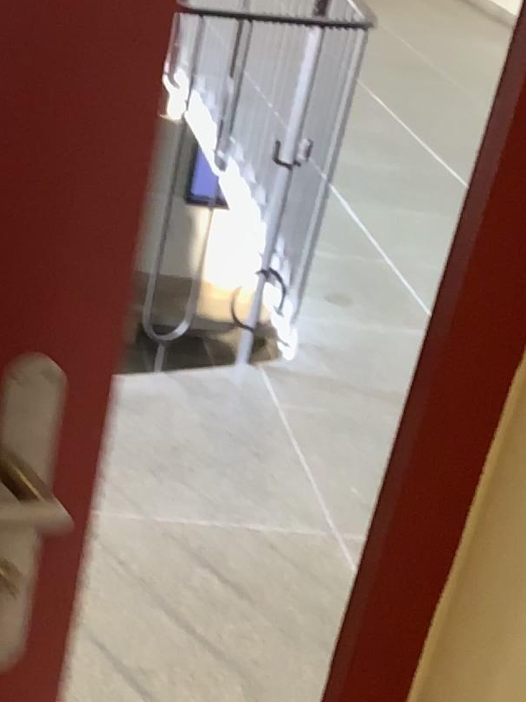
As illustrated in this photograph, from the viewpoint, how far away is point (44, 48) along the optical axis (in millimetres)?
754

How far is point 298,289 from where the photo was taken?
3.91 metres

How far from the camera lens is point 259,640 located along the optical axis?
256 centimetres

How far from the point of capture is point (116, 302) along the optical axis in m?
0.83

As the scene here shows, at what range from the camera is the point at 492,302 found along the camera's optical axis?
1.53 feet

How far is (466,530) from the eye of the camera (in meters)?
0.49

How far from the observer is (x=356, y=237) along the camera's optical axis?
16.3 feet

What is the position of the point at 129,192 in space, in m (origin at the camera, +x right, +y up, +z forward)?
(-0.08, 0.09, 0.80)

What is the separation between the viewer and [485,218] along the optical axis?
1.52 ft

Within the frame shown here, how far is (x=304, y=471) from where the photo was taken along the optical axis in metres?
3.26
